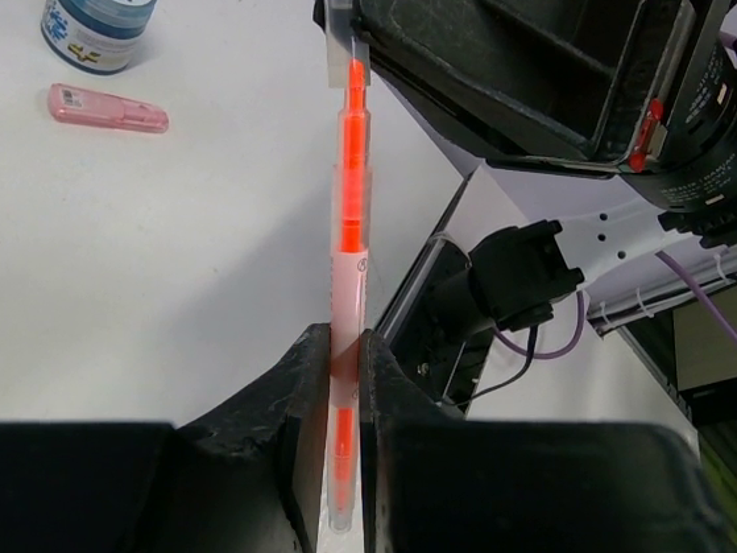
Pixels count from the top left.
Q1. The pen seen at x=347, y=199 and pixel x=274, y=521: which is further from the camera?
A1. The pen seen at x=347, y=199.

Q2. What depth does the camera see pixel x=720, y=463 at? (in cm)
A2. Approx. 293.6 cm.

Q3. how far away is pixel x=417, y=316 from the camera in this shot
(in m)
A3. Approx. 0.513 m.

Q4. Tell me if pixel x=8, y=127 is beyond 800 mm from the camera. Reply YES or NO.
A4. NO.

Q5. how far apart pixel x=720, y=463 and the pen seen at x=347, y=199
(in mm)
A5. Approx. 3629 mm.

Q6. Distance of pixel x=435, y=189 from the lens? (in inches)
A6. Approx. 25.9 in.

